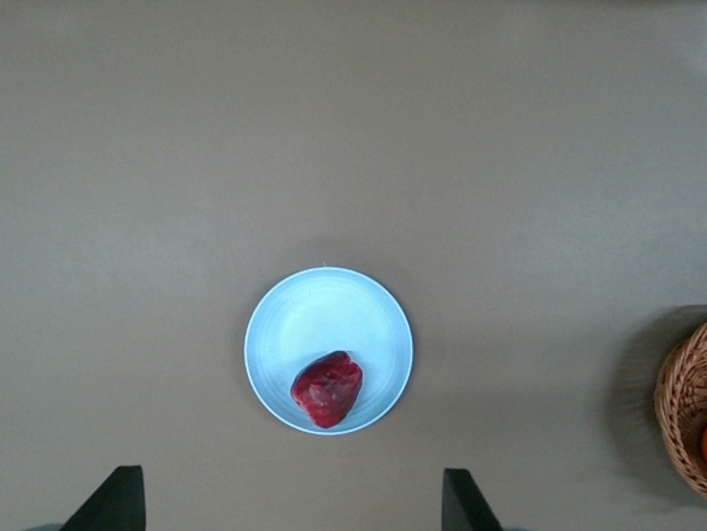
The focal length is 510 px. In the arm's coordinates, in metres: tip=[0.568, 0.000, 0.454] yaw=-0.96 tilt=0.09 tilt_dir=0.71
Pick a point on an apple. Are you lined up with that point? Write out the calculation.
Apple: pixel (326, 389)
Where the gripper would land: (320, 365)
Gap right in the image ≈ 0.006 m
Gap up in the image ≈ -0.024 m
Image right, in the arm's axes = (cos(yaw), sin(yaw)) = (cos(-0.96), sin(-0.96)) = (0.574, -0.819)
Image up, in the arm's axes = (-sin(yaw), cos(yaw)) = (0.819, 0.574)
Move = gap right × image right + gap up × image up = 0.006 × (0.574, -0.819) + (-0.024) × (0.819, 0.574) = (-0.016, -0.019) m
Target = tip + move = (0.568, 0.000) + (-0.016, -0.019) = (0.552, -0.019) m
Distance to move = √((-0.016)² + (-0.019)²) = 0.025 m
Lined up (within 0.02 m)? 0.025 ≥ 0.02, so no
